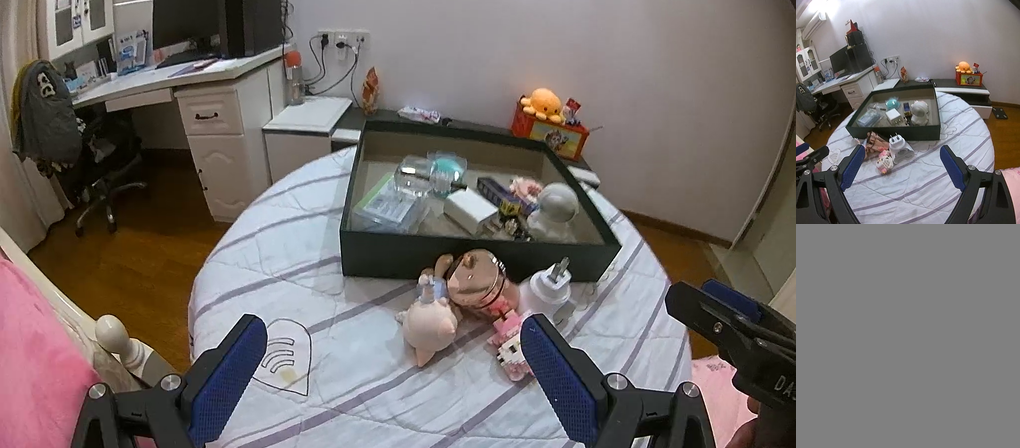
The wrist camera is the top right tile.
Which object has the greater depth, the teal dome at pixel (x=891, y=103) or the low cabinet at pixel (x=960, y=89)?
The low cabinet
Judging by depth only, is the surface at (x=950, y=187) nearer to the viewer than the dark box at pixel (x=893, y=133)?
Yes
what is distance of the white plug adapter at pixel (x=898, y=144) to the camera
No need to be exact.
22 cm
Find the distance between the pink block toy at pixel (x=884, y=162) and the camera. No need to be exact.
21 cm
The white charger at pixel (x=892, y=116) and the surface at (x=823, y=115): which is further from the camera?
The surface at (x=823, y=115)
